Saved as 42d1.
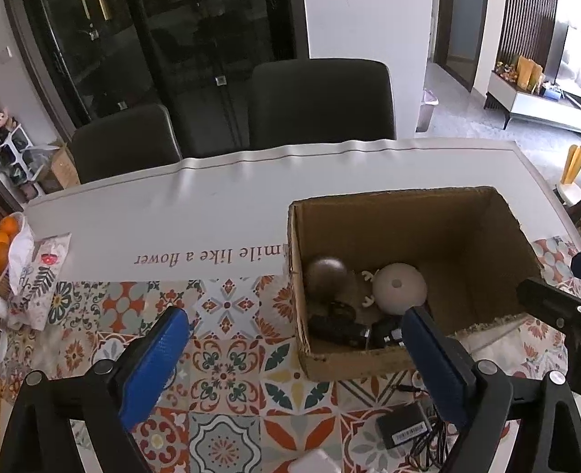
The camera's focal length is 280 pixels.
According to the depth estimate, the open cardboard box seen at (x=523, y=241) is 21.1 cm from the camera.
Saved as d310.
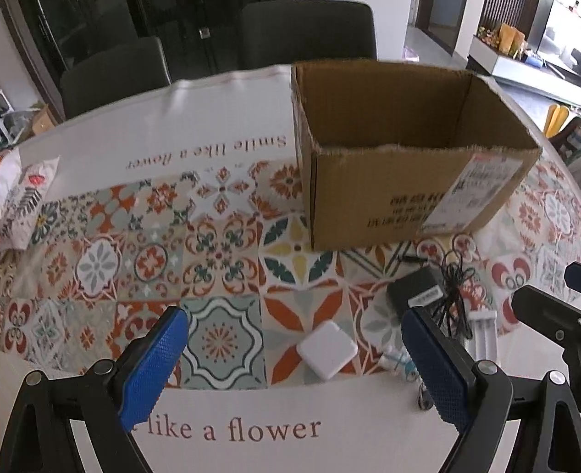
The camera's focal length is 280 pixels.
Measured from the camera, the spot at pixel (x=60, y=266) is 32.5 cm away.
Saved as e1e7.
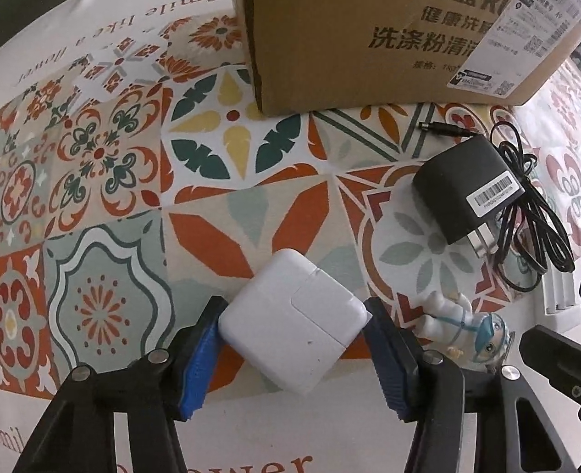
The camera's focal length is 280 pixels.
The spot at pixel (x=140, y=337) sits 12.0 cm from the camera.
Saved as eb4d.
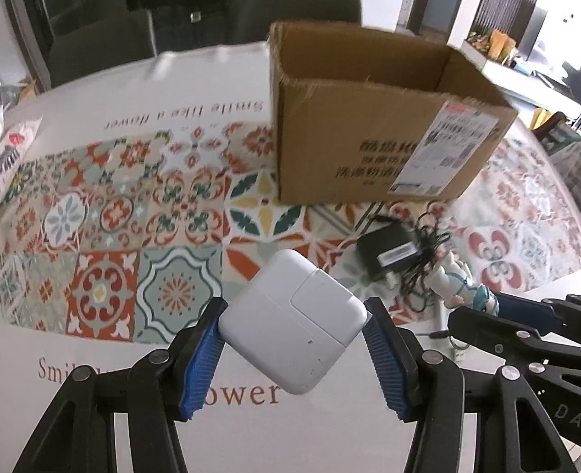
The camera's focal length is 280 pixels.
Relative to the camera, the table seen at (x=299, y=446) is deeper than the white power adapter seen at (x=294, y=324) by 9.6 cm.
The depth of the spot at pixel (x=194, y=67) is 46.6 cm.
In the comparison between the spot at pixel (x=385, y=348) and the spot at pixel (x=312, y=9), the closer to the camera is the spot at pixel (x=385, y=348).
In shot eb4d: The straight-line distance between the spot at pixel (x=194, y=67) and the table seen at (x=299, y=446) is 61.6 cm.
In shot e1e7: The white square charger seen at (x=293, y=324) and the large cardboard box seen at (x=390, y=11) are 13.4 cm apart.
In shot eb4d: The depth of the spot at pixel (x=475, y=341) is 11.4 cm.
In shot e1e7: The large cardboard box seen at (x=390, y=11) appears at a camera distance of 8.7 cm.
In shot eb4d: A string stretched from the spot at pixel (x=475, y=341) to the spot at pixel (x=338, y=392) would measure 14.3 cm.
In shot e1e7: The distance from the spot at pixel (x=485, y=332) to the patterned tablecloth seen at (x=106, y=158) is 23.0 cm.
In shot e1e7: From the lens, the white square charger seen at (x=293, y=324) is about 9.6 cm away.
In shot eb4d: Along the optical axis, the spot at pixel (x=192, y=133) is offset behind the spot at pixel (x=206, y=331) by 27.0 cm.
